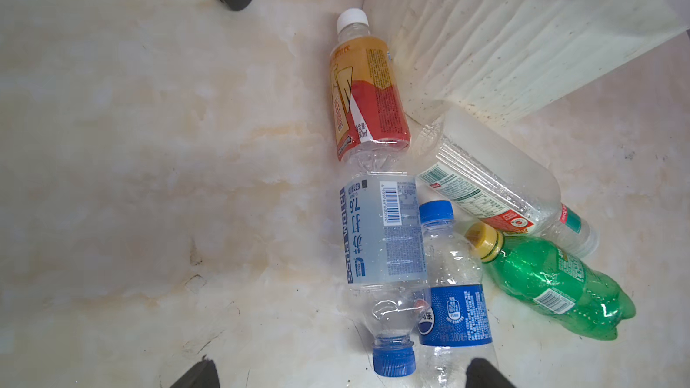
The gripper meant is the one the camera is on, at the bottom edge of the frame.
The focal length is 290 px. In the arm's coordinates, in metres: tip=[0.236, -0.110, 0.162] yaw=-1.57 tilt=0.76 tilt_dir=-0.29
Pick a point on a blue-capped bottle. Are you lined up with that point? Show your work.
Blue-capped bottle: at (383, 243)
Where the gripper would land if it went straight down: (290, 331)
Gap right in the picture ≈ 0.058 m
Gap up in the picture ≈ 0.060 m
Picture right, in the arm's axes = (cos(yaw), sin(yaw)) = (cos(-1.57), sin(-1.57)) = (0.001, -1.000)
Picture up, in the arm's axes = (-sin(yaw), cos(yaw)) = (1.000, 0.001)
Move = gap right · picture right + gap up · picture up = 0.058 · (0.001, -1.000) + 0.060 · (1.000, 0.001) = (0.060, -0.058) m
Target = tip + move = (0.236, -0.110) + (0.060, -0.058) = (0.296, -0.168) m
Length of the move = √(0.060² + (-0.058)²) = 0.083 m
Lined up (within 0.02 m)? 0.083 ≥ 0.02, so no
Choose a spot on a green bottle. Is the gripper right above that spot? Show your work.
Green bottle: at (550, 284)
Where the gripper would land if it went straight down: (290, 331)
Gap right in the picture ≈ 0.210 m
Gap up in the picture ≈ 0.034 m
Picture right, in the arm's axes = (cos(yaw), sin(yaw)) = (cos(-1.57), sin(-1.57)) = (0.001, -1.000)
Picture up, in the arm's axes = (-sin(yaw), cos(yaw)) = (1.000, 0.001)
Move = gap right · picture right + gap up · picture up = 0.210 · (0.001, -1.000) + 0.034 · (1.000, 0.001) = (0.034, -0.210) m
Target = tip + move = (0.236, -0.110) + (0.034, -0.210) = (0.270, -0.320) m
Length of the move = √(0.034² + (-0.210)²) = 0.213 m
Lined up (within 0.02 m)? 0.213 ≥ 0.02, so no
